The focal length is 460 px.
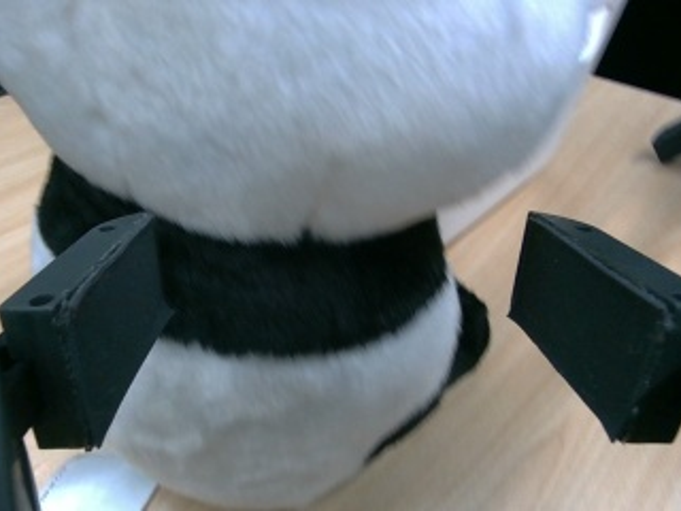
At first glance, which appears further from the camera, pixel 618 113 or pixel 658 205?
pixel 618 113

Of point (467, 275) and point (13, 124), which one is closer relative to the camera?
point (467, 275)

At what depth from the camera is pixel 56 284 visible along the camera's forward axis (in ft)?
0.23

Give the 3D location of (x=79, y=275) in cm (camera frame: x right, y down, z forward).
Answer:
(-4.3, 0.3, 7.3)

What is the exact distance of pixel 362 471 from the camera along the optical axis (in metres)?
0.18

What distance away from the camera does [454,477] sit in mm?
180

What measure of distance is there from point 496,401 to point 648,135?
0.28 metres

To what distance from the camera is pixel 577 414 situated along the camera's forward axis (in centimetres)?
20.2

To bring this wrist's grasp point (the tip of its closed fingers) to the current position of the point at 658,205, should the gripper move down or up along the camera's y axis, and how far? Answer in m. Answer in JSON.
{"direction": "up", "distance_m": 0.028}

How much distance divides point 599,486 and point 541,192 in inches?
7.43

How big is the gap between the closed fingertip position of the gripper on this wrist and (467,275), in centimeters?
16.4

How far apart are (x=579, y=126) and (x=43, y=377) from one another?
1.332ft

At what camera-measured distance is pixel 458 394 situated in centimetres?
20.5

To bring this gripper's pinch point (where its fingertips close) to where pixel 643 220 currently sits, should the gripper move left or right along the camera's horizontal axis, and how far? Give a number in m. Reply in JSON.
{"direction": "right", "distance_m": 0.189}

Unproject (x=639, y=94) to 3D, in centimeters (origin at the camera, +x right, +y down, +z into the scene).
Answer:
(26.1, -14.1, 41.8)

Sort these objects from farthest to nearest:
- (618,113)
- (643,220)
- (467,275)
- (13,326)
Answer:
(618,113), (643,220), (467,275), (13,326)

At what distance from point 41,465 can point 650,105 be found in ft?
1.60

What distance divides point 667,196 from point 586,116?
4.29 inches

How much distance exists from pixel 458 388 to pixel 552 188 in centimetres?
17.5

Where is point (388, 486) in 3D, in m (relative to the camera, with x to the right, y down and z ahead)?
(0.018, 0.088, 0.176)

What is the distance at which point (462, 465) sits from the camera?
0.603 feet

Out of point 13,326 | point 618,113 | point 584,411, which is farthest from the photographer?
point 618,113

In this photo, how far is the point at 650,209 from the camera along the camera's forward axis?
0.30m

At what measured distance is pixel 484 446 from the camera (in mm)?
190

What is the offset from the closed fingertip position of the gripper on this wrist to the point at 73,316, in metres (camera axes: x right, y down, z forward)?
(-0.038, 0.014, -0.041)

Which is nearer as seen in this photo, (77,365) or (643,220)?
(77,365)

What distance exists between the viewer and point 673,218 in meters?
0.30
